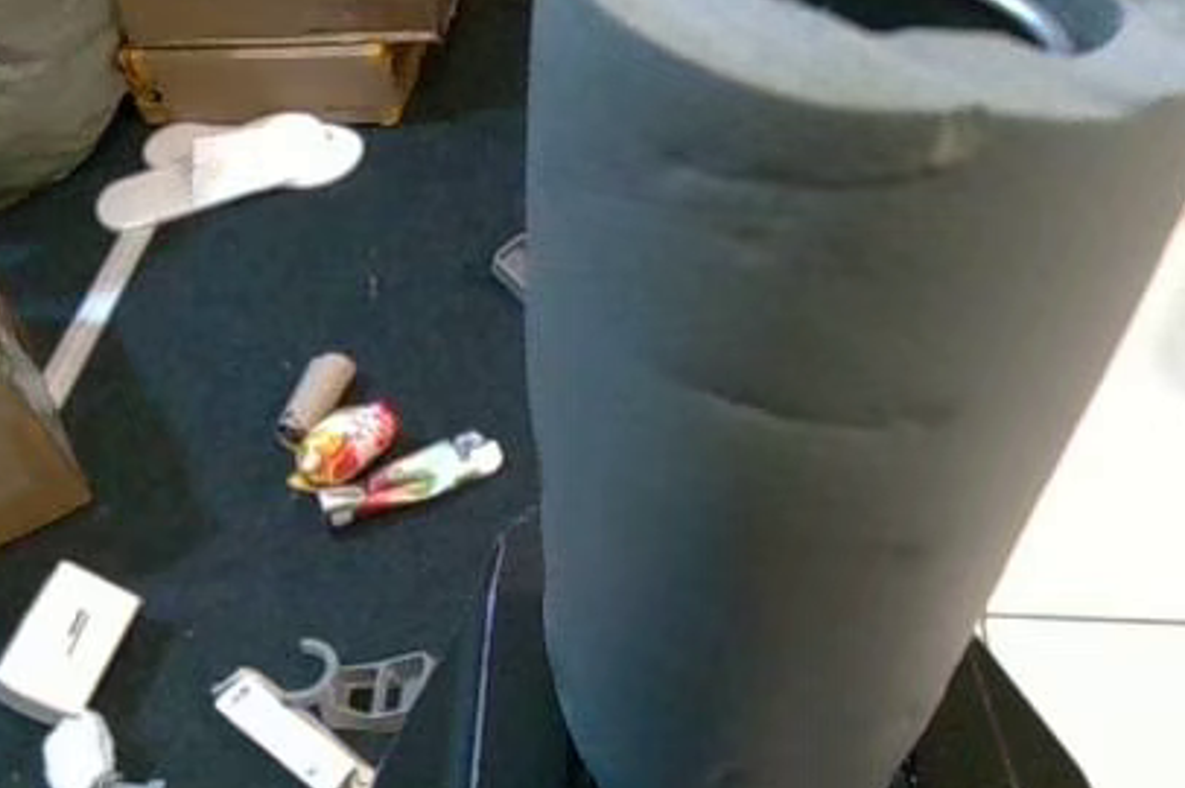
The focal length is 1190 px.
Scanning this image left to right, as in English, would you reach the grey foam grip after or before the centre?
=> after
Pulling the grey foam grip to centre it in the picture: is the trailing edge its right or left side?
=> right
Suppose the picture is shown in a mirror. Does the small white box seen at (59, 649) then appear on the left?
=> no
